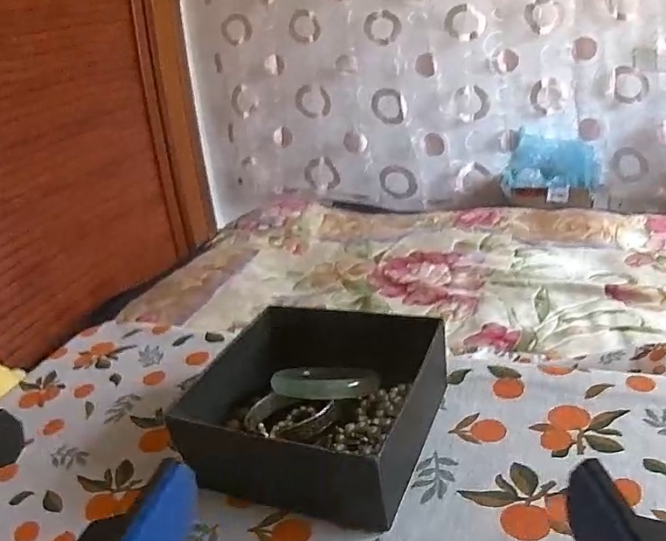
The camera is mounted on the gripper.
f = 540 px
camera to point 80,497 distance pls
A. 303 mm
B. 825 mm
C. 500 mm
A
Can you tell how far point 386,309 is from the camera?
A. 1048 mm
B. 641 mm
A
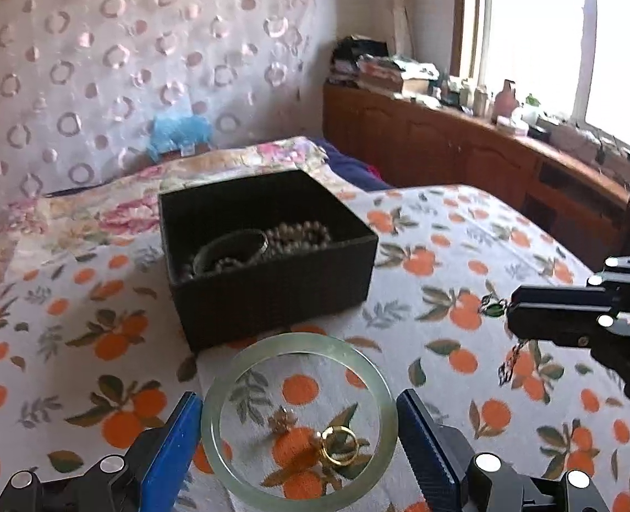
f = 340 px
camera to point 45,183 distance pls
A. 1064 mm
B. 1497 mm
B
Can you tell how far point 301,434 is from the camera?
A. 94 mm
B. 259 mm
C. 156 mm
C
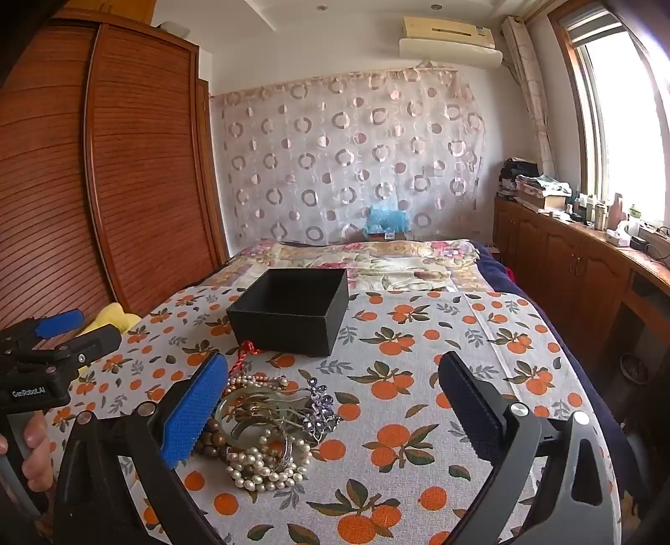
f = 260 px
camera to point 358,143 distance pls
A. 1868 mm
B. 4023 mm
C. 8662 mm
A
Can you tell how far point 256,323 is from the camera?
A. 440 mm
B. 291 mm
B
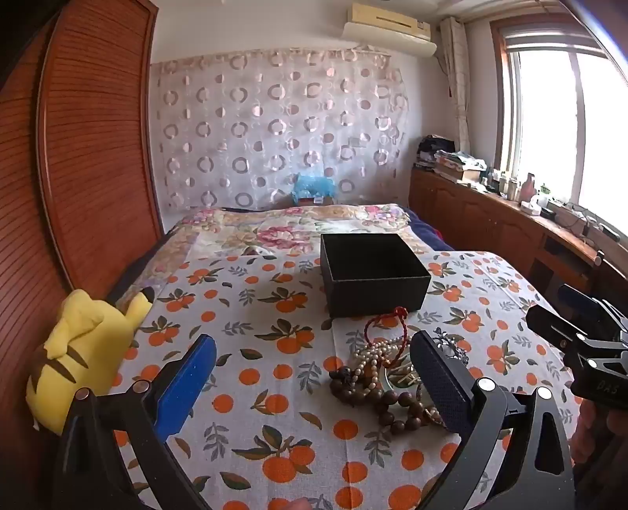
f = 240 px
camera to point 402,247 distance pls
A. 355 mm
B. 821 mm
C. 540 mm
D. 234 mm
A
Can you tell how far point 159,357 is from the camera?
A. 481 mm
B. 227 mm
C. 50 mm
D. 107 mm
B
